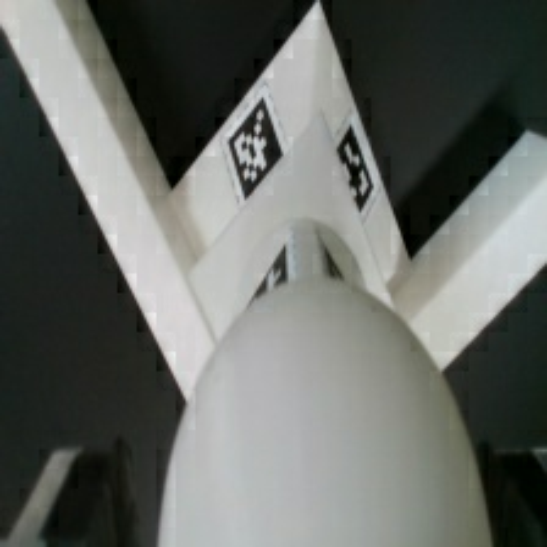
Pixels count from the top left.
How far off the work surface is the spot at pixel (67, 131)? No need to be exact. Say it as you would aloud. Three centimetres
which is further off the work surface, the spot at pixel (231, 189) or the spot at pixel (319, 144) The spot at pixel (319, 144)
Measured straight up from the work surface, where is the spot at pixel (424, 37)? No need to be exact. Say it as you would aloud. Zero centimetres
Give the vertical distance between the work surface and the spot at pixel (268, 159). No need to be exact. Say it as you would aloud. Two centimetres
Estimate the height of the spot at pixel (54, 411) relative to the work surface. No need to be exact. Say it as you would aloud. Zero centimetres
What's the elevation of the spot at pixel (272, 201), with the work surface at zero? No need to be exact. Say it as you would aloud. Six centimetres
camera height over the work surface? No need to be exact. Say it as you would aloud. Nineteen centimetres
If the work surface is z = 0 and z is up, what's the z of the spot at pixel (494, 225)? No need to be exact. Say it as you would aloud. Three centimetres
